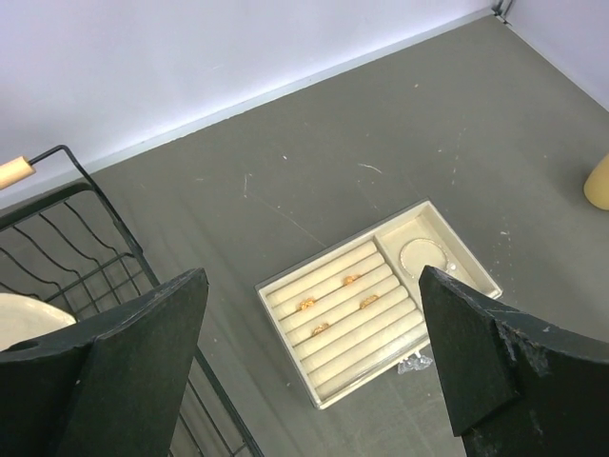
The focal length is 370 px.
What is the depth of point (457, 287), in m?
0.116
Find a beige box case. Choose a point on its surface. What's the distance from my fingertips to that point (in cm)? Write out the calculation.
Where the fingertips would meet: at (311, 277), depth ≈ 14.9 cm
Beige box case: at (345, 311), depth ≈ 39.6 cm
Forward = object depth - fingertip depth = 39.6 - 14.9 = 24.7 cm
Right of the fingertips ≈ 3.8 cm
Down from the fingertips ≈ 6.9 cm
Total distance = √(forward² + right² + down²) = √(24.7² + 3.8² + 6.9²) = 25.9 cm
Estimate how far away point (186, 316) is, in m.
0.126
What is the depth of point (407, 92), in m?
0.658
